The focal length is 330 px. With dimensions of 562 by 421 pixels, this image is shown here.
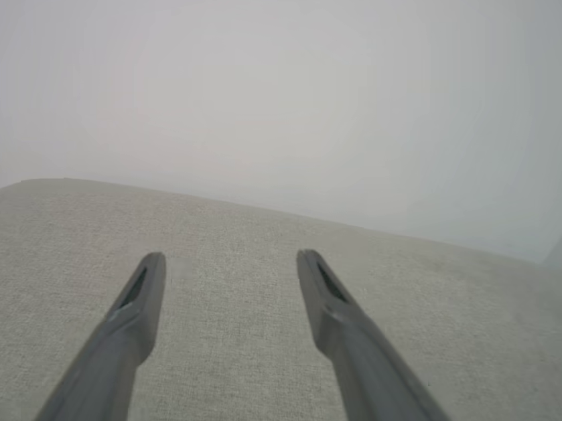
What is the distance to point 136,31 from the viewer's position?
48.6cm

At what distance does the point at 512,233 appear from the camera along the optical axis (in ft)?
2.521

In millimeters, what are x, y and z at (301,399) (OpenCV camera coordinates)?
(13, 127, 228)

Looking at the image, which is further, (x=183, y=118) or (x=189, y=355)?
(x=183, y=118)

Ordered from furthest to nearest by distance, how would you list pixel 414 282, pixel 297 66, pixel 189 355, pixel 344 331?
pixel 297 66, pixel 414 282, pixel 189 355, pixel 344 331

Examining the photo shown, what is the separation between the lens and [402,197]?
693mm

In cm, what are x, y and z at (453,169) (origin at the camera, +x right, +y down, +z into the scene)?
(32.1, -8.0, 67.5)

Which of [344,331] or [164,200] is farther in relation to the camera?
[164,200]

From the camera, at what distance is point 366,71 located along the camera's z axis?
22.10 inches

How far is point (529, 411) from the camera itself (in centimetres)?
26.8

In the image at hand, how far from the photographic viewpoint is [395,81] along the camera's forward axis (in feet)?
1.890

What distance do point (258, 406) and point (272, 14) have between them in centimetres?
50.9

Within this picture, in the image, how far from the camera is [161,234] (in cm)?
35.7

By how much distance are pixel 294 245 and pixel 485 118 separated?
0.461 metres

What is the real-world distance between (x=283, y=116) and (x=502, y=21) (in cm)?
36.1

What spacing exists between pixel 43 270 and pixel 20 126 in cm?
42.4

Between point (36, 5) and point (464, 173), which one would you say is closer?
point (36, 5)

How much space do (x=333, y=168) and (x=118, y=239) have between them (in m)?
0.427

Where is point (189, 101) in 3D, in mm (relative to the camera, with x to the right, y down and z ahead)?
(-157, -189, 551)

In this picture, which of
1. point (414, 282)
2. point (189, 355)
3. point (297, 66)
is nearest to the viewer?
point (189, 355)

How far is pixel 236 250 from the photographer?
357 millimetres

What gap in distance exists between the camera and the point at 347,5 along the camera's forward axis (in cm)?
50.4

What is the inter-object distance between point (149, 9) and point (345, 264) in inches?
18.13
